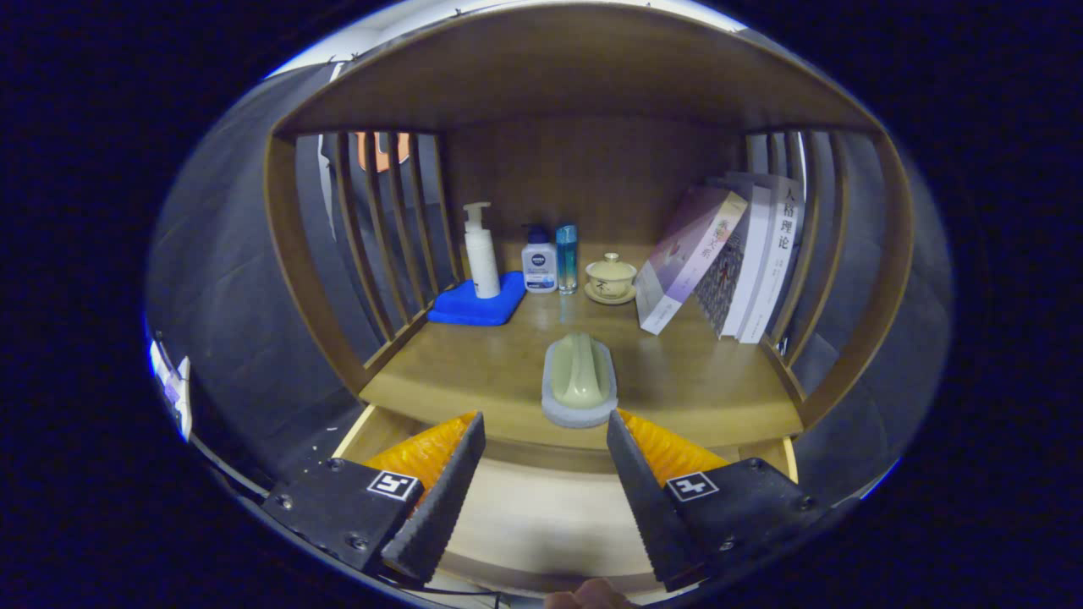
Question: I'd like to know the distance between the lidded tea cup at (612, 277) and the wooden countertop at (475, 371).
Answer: 25.1 cm.

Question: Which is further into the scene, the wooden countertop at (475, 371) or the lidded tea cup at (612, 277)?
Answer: The lidded tea cup.

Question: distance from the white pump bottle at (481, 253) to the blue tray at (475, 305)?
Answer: 9.9 cm.

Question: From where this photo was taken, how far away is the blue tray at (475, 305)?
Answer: 41.2 cm.

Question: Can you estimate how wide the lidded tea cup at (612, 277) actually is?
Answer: 7.5 cm.

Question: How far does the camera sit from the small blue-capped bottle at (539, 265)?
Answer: 46.0 cm.

